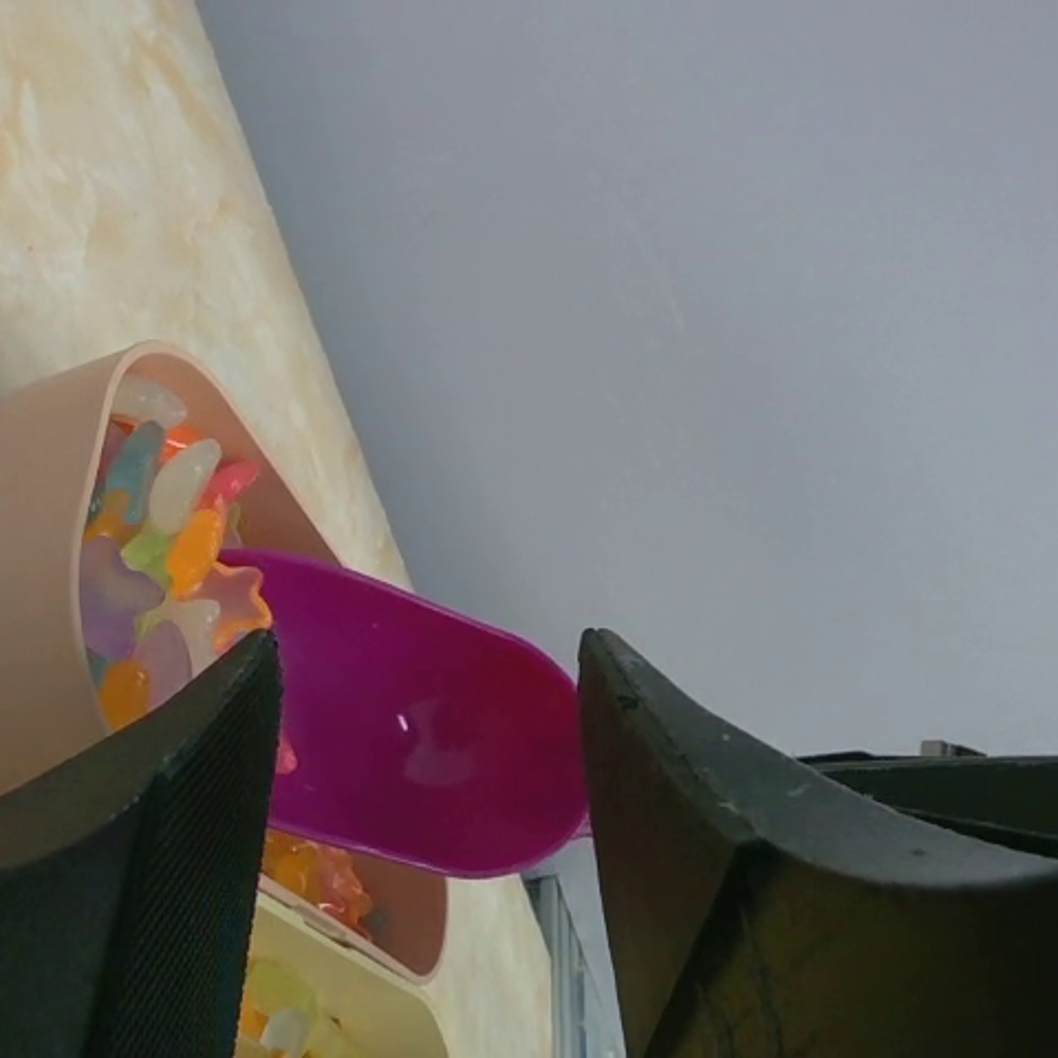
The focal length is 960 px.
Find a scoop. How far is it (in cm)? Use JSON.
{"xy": [430, 706], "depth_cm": 22.5}
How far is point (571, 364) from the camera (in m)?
0.51
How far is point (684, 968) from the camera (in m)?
0.09
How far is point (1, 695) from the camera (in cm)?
14.2
